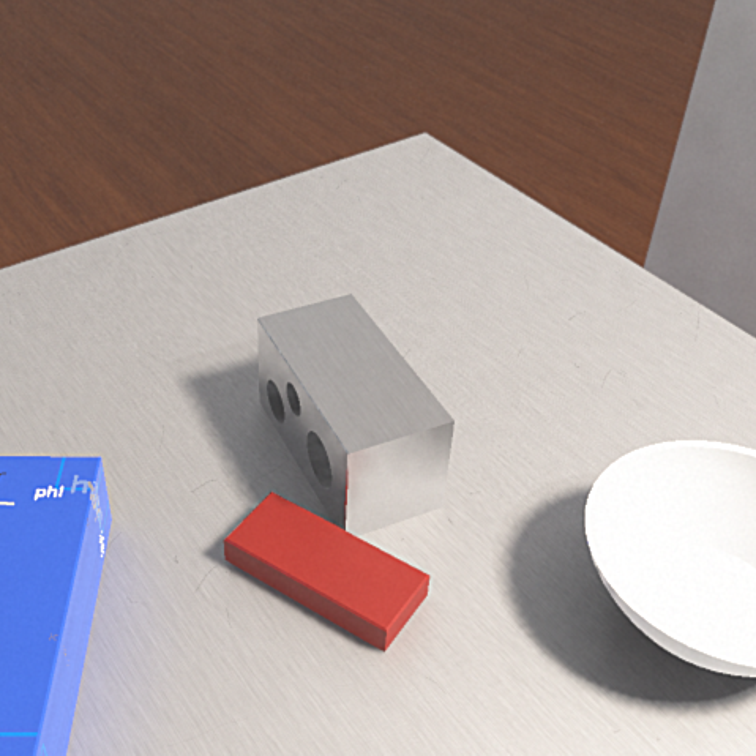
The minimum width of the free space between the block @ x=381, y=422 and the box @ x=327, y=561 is 0.5 cm.
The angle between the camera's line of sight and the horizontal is 40 degrees.
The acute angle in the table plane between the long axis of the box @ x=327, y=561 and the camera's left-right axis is 32 degrees.
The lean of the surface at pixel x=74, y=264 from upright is 90 degrees.
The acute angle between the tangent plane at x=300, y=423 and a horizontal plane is 90 degrees.
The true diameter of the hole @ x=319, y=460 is 2.4 cm.
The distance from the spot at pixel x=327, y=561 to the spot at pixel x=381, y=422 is 5.6 cm.
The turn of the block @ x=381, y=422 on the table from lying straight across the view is 63 degrees.
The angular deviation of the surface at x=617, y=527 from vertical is 35 degrees.
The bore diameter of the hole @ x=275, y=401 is 2.0 cm.
